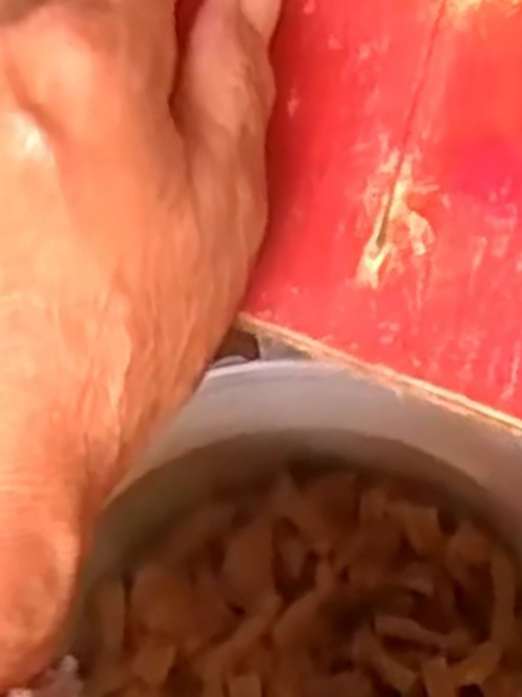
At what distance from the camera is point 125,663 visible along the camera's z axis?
54.2cm

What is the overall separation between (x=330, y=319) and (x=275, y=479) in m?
0.325

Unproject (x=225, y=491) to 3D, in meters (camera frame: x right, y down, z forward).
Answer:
(-0.016, 0.068, 0.562)

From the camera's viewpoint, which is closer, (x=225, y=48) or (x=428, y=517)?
(x=225, y=48)

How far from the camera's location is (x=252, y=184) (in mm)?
233

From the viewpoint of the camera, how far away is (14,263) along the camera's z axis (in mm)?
215

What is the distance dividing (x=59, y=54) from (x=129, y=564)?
36.4cm

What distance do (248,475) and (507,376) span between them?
0.329 metres

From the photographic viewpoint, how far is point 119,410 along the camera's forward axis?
0.218 metres

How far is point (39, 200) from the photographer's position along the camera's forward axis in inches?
8.49

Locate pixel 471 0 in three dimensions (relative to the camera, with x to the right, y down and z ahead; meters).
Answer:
(0.047, -0.078, 0.264)

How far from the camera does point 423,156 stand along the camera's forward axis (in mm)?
253

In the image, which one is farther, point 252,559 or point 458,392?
point 252,559

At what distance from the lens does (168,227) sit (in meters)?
0.219

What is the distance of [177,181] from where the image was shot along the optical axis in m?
0.222

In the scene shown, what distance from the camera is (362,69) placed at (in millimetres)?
260

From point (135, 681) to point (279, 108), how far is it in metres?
0.354

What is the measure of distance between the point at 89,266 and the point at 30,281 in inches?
0.41

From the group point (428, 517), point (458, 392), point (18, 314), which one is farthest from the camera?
point (428, 517)

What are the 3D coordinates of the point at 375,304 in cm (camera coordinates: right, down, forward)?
(2.4, -0.9, 24.5)

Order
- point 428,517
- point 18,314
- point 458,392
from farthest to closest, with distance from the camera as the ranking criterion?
point 428,517 → point 458,392 → point 18,314

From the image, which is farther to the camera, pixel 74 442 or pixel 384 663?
pixel 384 663

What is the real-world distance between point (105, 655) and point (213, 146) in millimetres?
360
